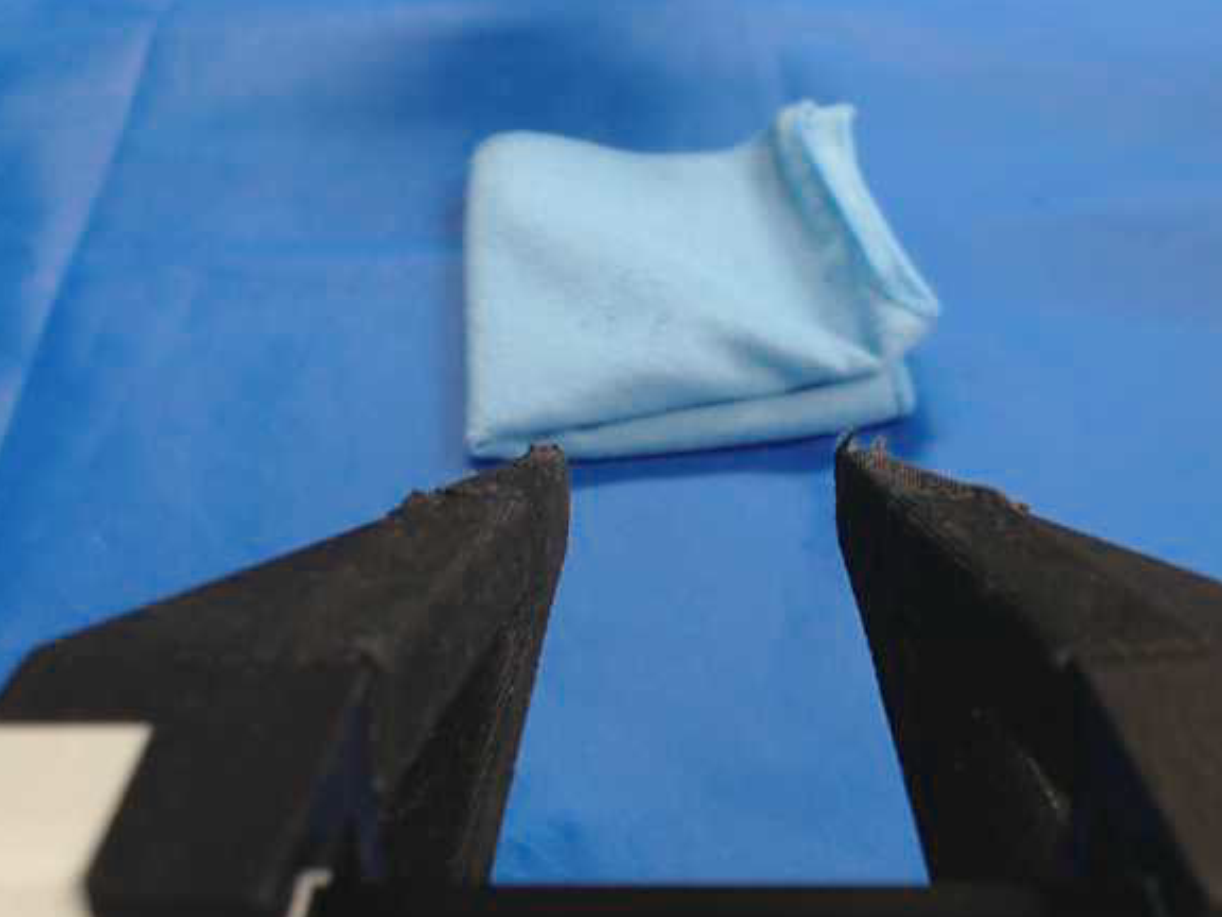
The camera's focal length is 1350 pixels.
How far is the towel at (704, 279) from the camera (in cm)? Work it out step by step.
Physical span ≈ 14.6 cm
Edges: (466, 304), (909, 259)
Span in pixels = √((909 − 466)² + (304 − 259)²) = 445 px
Depth = focal length × physical span ÷ span in pixels = 1350 × 14.6 ÷ 445 = 44.3 cm
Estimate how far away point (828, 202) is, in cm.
46.8
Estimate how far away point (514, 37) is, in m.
0.581
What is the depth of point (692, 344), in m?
0.428
